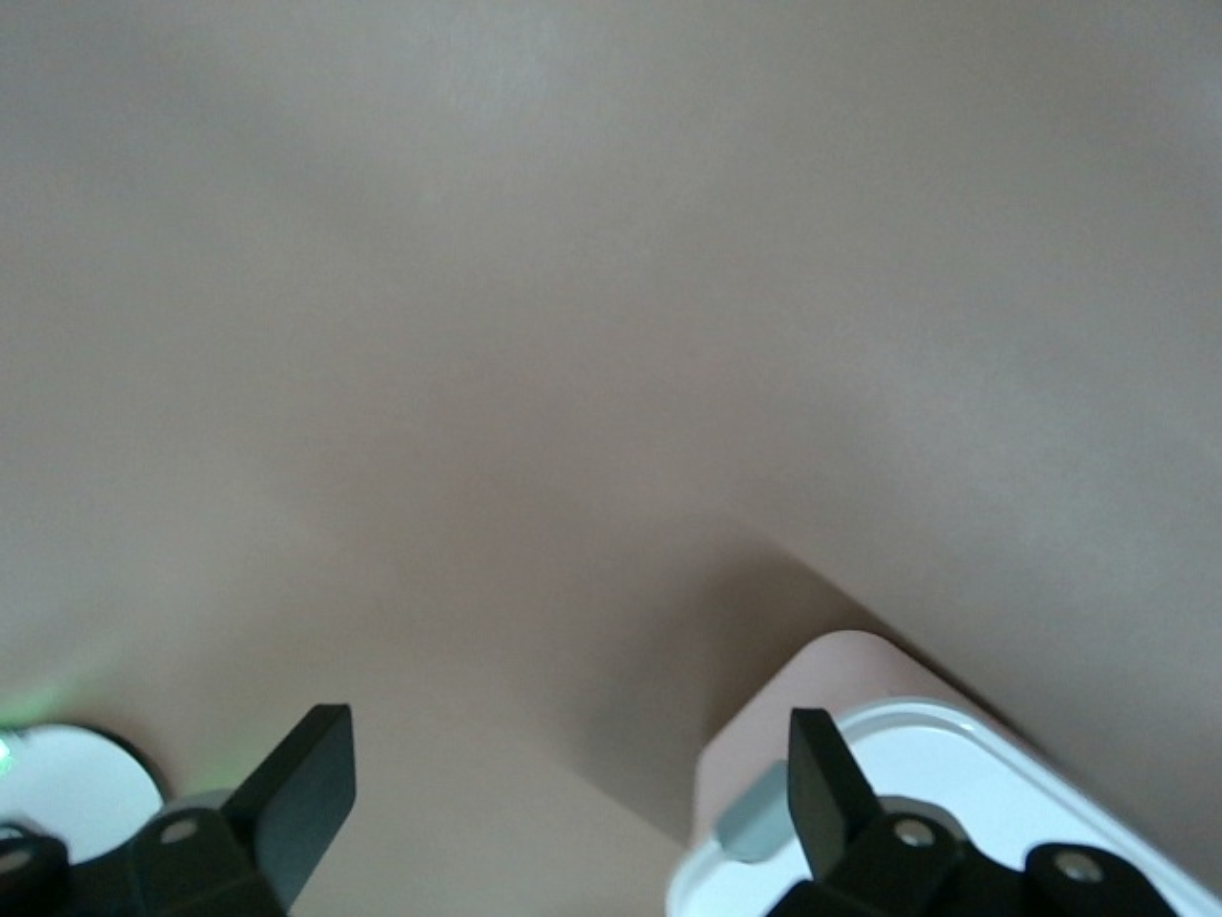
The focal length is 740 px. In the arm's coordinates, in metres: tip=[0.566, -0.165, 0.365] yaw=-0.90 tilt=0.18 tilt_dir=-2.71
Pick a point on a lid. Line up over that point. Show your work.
Lid: pixel (919, 749)
Where the gripper would land: (624, 418)
Error right in the picture ≈ 0.166 m
Error up in the picture ≈ -0.158 m
Picture right, in the arm's axes = (cos(yaw), sin(yaw)) = (cos(-0.90), sin(-0.90)) = (0.622, -0.783)
Picture up, in the arm's axes = (-sin(yaw), cos(yaw)) = (0.783, 0.622)
Move = error right × picture right + error up × picture up = 0.166 × (0.622, -0.783) + (-0.158) × (0.783, 0.622) = (-0.020, -0.228) m
New position = tip + move = (0.566, -0.165) + (-0.020, -0.228) = (0.546, -0.393) m
Length of the move = √((-0.020)² + (-0.228)²) = 0.229 m
Already lined up (within 0.02 m)? 0.229 ≥ 0.02, so no
